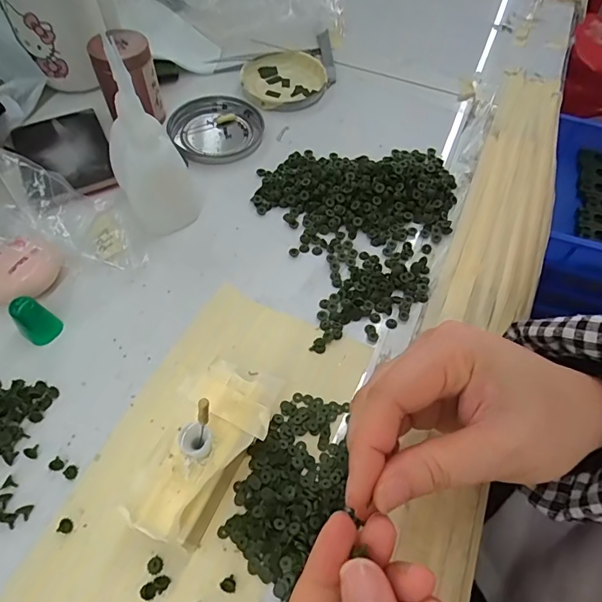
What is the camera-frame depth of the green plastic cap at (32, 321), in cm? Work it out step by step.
Edges: (10, 302), (55, 339)
True span across the view ≈ 3.5 cm
Apparent span = √((55 − 10)² + (339 − 302)²) = 58 px
Focal length ≈ 450 px
Depth = focal length × true span ÷ apparent span = 450 × 3.5 ÷ 58 = 27.2 cm
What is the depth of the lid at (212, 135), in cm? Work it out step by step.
Edges: (166, 129), (264, 129)
True span across the view ≈ 8.4 cm
Apparent span = 264 − 166 = 98 px
Depth = focal length × true span ÷ apparent span = 450 × 8.4 ÷ 98 = 38.6 cm
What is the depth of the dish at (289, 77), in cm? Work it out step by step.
Edges: (240, 81), (328, 81)
True span across the view ≈ 8.2 cm
Apparent span = 328 − 240 = 88 px
Depth = focal length × true span ÷ apparent span = 450 × 8.2 ÷ 88 = 41.9 cm
